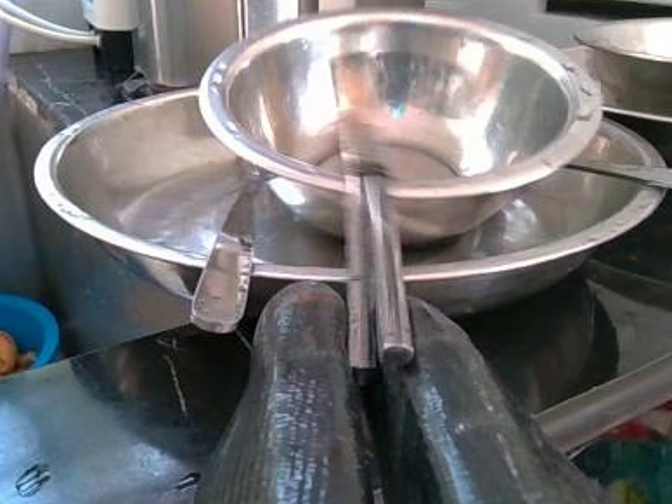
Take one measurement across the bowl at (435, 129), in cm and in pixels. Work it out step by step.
Actual size ≈ 10.1 cm
Edges: (199, 95), (581, 151)
Size in the image = √((581 - 199)² + (151 - 95)²) = 386 px
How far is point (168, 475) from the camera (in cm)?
13.8
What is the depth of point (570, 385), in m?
0.162
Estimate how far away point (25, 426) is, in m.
0.152
